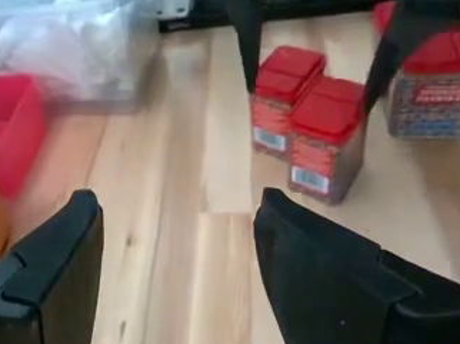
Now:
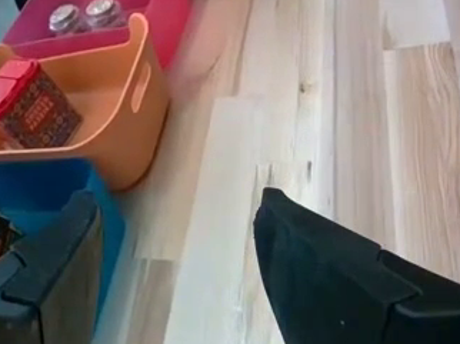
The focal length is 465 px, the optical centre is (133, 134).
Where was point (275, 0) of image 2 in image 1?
[120, 140]
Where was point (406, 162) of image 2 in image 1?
[202, 330]
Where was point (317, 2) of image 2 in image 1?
[155, 150]
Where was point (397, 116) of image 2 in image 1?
[202, 281]
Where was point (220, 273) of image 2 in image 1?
out of view
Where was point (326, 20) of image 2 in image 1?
[159, 171]
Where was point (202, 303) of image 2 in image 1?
out of view
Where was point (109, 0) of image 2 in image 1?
out of view
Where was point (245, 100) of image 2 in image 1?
hidden
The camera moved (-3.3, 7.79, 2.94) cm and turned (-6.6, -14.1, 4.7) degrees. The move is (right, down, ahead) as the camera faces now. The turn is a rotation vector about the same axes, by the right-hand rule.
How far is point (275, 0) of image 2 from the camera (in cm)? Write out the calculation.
In image 1: (120, 140)
Lens distortion: small
Without the rotation = (120, 140) rotated by (6.6, 14.1, -4.7) degrees = (235, 82)
Disparity in y = 82 - 0 = 82 px
Pixels from centre = 82 - 134 = -52 px
Depth = (focal length * move down - pixels from centre * move ahead) / disparity = (465 * 7.79 - (-52) * 2.94) / 82 = (3622.35 - (-152.88)) / 82 = 3775.23 / 82 = 46.0 cm
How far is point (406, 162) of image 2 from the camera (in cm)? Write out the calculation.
In image 1: (202, 330)
Lens distortion: small
Without the rotation = (202, 330) rotated by (6.6, 14.1, -4.7) degrees = (335, 270)
Disparity in y = 270 - 162 = 108 px
Pixels from centre = 270 - 134 = 136 px
Depth = (focal length * move down - pixels from centre * move ahead) / disparity = (465 * 7.79 - 136 * 2.94) / 108 = (3622.35 - 399.84) / 108 = 3222.51 / 108 = 29.8 cm
